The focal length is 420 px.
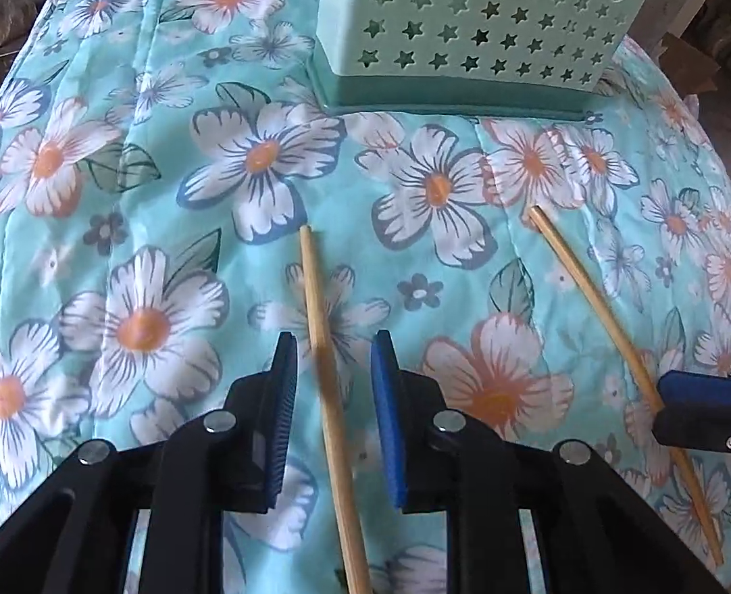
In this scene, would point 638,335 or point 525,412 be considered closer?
point 525,412

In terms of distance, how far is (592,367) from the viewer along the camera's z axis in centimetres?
16.4

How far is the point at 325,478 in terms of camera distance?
12.5cm

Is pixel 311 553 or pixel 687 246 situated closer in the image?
pixel 311 553

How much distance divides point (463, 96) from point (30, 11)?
561 mm

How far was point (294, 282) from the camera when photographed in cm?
14.9

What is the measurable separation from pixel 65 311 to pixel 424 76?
192 millimetres

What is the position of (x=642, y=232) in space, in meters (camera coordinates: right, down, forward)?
(0.163, -0.031, 0.201)

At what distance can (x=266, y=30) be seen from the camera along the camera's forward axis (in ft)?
0.637

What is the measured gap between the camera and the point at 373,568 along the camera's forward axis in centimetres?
11.8

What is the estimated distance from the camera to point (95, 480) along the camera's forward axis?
0.193 ft

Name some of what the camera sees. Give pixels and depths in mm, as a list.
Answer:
- mint green utensil holder (475, 3): 147 mm
- turquoise floral quilt (171, 165): 150 mm

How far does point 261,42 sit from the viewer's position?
0.626 feet

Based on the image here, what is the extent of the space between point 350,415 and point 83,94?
0.624ft

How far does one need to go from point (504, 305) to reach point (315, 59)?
0.504ft

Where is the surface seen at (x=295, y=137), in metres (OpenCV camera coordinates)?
(-0.030, -0.070, 0.171)

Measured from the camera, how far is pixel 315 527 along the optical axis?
4.65 inches

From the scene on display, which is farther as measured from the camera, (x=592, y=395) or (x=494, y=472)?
(x=592, y=395)
